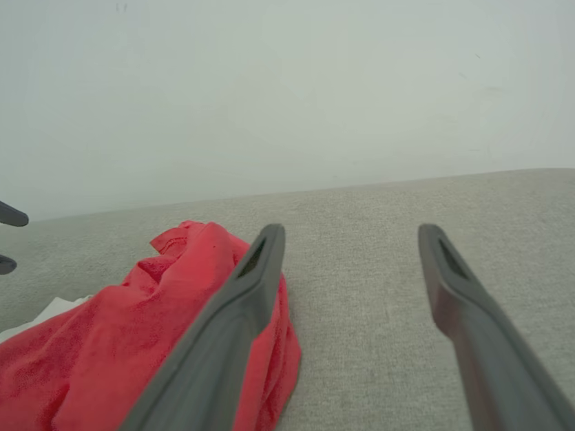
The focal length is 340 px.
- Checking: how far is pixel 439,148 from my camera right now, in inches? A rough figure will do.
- Close to 21 in.
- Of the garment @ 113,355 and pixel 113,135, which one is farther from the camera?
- That's pixel 113,135.
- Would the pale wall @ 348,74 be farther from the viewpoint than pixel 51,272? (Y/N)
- Y.
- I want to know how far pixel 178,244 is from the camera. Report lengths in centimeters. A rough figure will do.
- It's about 28 cm away.
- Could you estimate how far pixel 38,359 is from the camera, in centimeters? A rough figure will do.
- 17 cm from the camera.
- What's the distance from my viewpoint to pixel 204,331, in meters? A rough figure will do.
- 0.08 m from the camera.
